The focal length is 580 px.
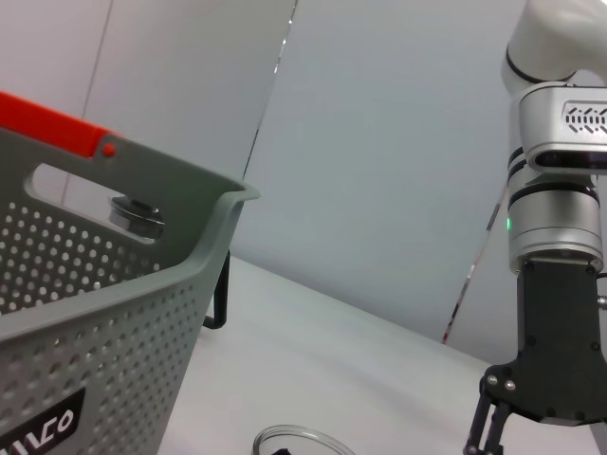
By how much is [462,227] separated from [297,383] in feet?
1.408

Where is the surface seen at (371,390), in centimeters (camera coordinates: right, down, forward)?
(7.6, 16.4, 59.8)

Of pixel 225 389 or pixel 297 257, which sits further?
pixel 297 257

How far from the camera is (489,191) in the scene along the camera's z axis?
2.814ft

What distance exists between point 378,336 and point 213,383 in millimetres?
324

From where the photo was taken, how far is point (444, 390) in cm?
66.6

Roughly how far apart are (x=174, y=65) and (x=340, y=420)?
0.437m

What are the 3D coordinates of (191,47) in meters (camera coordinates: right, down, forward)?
(-0.127, -0.220, 0.695)

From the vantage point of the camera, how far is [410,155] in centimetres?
87.9

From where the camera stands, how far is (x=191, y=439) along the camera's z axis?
416mm

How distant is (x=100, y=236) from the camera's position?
15.81 inches

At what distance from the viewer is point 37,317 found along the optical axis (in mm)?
179

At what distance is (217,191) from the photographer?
369mm

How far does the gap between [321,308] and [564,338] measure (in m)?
0.467

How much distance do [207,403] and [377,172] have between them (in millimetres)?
522

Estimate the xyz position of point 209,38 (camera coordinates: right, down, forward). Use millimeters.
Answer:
(-109, -241, 724)

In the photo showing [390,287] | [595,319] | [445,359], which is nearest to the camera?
[595,319]

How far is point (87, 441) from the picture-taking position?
247mm

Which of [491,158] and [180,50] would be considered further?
[491,158]

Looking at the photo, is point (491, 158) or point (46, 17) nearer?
point (46, 17)

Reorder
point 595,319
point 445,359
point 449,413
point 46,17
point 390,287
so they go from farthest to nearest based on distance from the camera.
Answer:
point 390,287
point 445,359
point 449,413
point 46,17
point 595,319

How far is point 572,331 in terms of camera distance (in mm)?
367

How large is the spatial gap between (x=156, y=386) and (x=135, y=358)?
0.047 meters
